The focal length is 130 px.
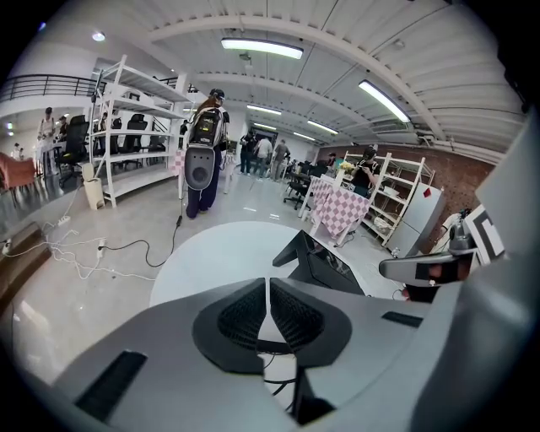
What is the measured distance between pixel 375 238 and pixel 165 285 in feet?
12.092

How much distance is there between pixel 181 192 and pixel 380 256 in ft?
11.865

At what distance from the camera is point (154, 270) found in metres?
0.769

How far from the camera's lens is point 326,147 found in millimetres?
5091

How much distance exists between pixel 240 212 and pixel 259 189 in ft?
5.257

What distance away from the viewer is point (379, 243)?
2.296 m

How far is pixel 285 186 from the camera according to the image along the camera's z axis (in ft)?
14.895

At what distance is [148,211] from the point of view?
1349 millimetres

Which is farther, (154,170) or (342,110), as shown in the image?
(342,110)

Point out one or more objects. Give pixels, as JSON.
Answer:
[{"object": "backpack", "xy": [205, 126]}]

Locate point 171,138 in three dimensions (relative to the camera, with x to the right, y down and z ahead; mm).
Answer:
(-2322, -1961, 2460)

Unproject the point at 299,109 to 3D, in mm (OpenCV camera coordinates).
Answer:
(1235, -3833, 3637)

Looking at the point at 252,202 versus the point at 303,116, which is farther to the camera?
the point at 303,116

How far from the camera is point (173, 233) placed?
1.185 meters

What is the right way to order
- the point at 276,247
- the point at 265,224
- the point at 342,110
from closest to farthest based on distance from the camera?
the point at 276,247 → the point at 265,224 → the point at 342,110

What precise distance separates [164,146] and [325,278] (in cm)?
453.4

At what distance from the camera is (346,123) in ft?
11.279

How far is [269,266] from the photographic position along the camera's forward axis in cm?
29.8
